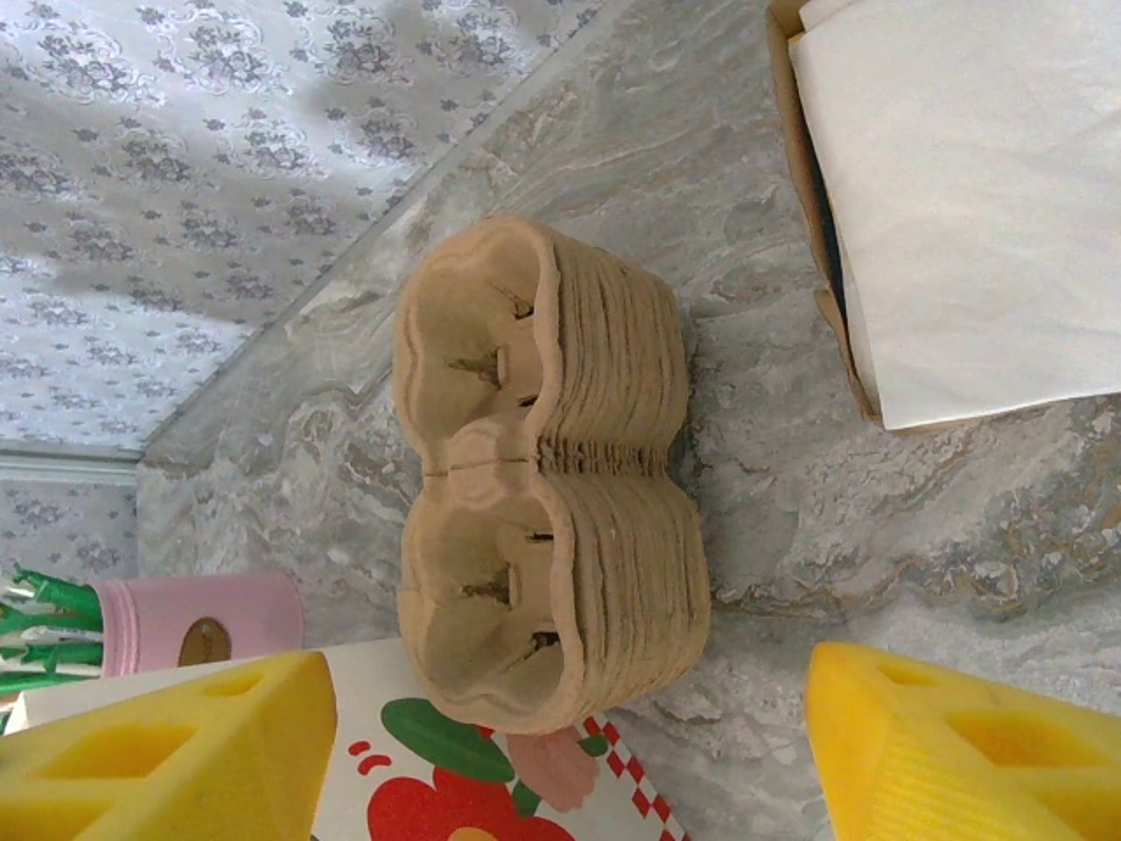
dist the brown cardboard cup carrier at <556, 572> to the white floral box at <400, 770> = 4 in
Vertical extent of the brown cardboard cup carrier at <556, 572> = 5 in
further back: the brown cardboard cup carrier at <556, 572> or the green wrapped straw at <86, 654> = the green wrapped straw
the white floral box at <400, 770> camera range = 11 in
